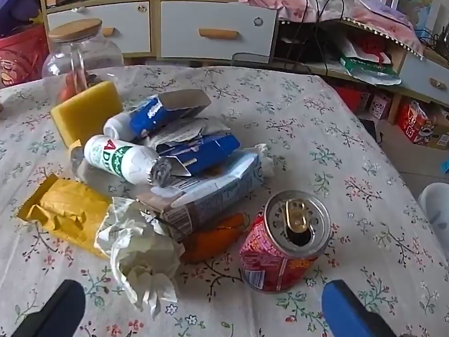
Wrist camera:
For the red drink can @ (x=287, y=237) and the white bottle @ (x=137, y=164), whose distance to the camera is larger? The white bottle.
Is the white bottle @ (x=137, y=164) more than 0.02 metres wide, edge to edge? Yes.
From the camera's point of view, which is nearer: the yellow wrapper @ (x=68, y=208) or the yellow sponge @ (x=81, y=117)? The yellow wrapper.
